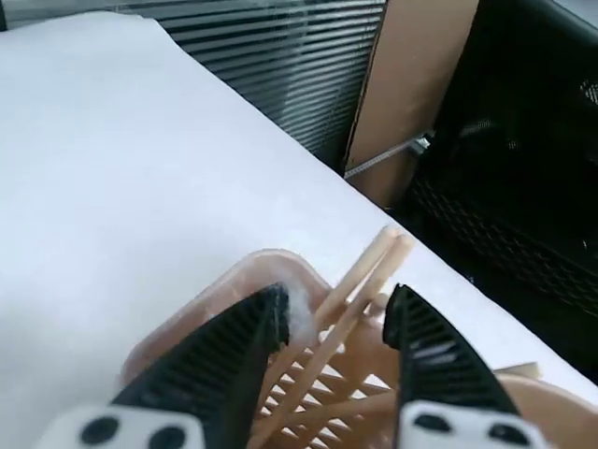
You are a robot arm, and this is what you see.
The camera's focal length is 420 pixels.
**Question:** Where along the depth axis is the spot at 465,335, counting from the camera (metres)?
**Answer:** I'd say 0.351 m.

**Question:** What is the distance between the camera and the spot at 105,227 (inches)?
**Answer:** Roughly 13.0 in from the viewpoint.

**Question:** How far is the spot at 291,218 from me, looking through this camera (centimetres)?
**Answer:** Roughly 38.6 cm.

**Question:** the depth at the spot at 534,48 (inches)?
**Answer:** Somewhere near 18.1 in.

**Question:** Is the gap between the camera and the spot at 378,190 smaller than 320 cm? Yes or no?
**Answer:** Yes.

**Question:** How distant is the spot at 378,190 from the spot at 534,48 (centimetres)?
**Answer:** About 85.4 cm apart.

